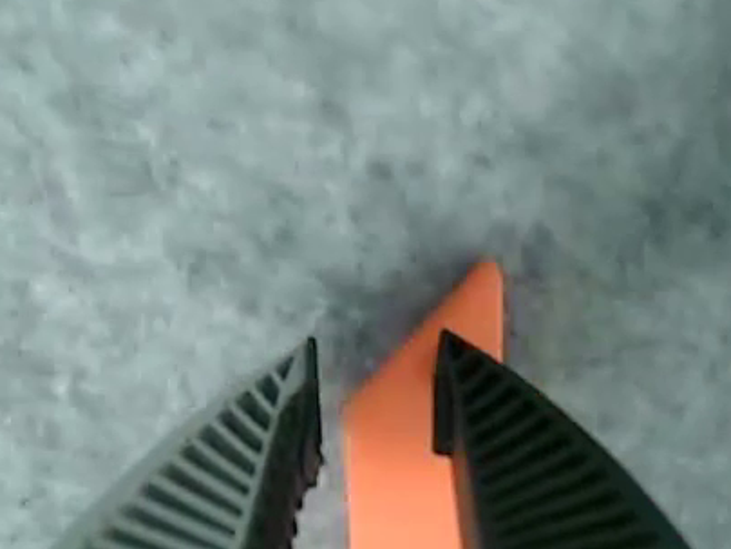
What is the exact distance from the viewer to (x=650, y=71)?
122 millimetres

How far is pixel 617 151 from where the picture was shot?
127 millimetres

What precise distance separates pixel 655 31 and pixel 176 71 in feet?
0.23

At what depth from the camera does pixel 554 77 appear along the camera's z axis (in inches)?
4.82

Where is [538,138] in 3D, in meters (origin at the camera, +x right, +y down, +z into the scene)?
(0.027, -0.021, 0.127)

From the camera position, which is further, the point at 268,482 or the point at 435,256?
the point at 435,256

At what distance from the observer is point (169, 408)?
5.62 inches

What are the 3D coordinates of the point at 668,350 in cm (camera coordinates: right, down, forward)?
(5.4, 1.3, 14.5)

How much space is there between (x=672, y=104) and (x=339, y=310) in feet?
0.20

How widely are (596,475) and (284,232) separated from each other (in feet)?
0.21

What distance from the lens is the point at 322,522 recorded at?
0.500ft

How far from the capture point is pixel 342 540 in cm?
15.4

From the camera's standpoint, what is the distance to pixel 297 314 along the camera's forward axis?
0.14m

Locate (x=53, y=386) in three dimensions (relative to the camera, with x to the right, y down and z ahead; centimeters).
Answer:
(-5.3, 1.9, 14.3)

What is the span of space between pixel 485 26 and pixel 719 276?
0.192ft

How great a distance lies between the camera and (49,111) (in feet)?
0.41

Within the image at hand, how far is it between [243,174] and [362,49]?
2.7 cm

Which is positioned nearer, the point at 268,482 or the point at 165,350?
the point at 268,482

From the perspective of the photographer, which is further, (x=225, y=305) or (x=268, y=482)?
(x=225, y=305)

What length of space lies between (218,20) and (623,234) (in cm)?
7.2

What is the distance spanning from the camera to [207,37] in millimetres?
120
